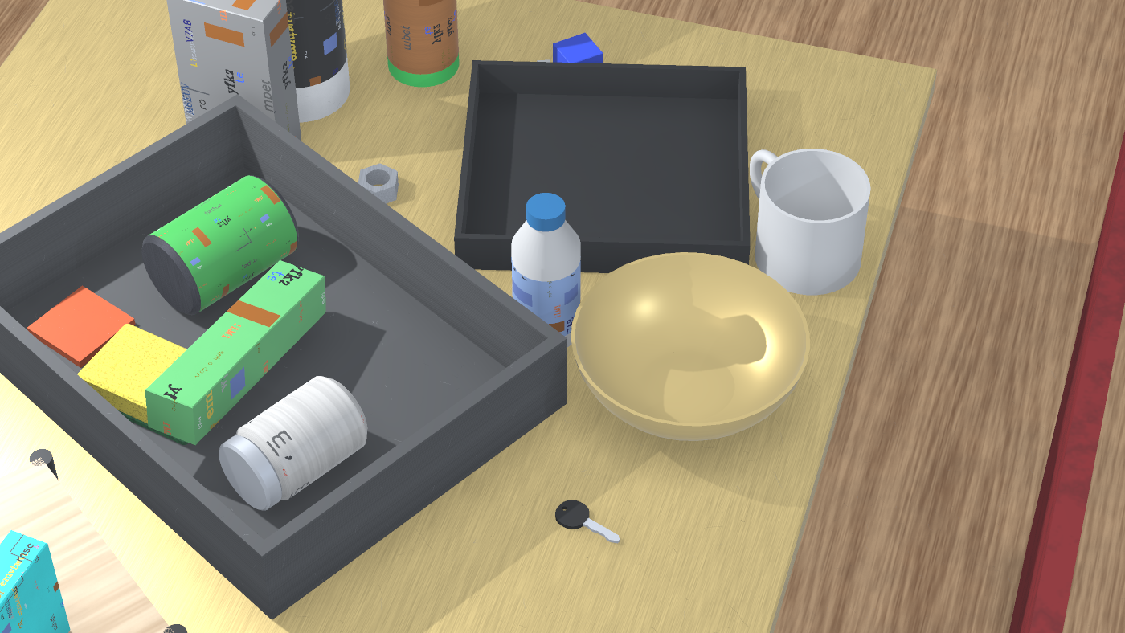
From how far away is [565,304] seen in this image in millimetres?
1806

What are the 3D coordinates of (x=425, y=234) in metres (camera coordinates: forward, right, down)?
(1.827, -0.109, -0.065)

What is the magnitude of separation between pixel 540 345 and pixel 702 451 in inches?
5.98

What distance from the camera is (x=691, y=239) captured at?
1.878 metres

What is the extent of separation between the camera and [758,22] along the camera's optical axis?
10.404 feet

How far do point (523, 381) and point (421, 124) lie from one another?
38.1cm

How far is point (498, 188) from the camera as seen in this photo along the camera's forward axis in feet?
6.462

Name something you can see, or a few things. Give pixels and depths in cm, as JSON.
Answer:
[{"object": "tile", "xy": [79, 325], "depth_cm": 184.7}, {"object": "mug", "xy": [810, 196], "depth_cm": 192.1}]

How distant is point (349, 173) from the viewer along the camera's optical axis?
198.7 centimetres

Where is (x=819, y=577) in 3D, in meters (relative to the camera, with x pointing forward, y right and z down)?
(2.506, 0.281, 0.286)

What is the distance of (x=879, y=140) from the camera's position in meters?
2.016

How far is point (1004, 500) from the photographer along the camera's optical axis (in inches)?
101.59

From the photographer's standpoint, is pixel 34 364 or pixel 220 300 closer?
pixel 34 364

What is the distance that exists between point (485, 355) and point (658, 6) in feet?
4.765

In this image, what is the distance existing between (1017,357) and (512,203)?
0.985 m

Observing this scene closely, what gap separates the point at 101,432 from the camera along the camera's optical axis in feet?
5.637

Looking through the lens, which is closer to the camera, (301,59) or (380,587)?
(380,587)
